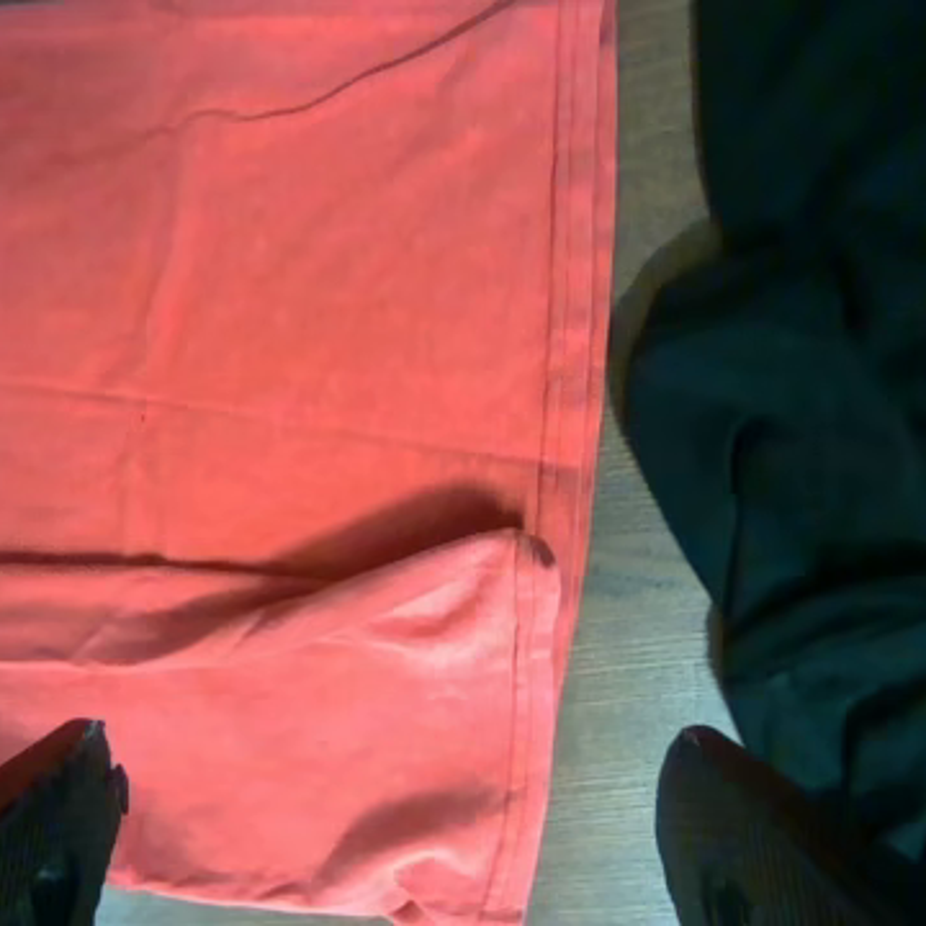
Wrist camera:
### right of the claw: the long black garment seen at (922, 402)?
yep

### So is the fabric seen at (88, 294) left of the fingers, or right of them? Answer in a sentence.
I'm going with left.

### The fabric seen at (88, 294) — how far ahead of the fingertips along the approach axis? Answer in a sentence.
The fabric seen at (88, 294) is 9.9 inches ahead.

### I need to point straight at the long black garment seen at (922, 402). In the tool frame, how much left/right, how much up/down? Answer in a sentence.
It's 6.7 inches to the right and 0.9 inches down.

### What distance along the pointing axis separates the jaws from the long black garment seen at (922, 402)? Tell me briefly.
About 7.0 inches.

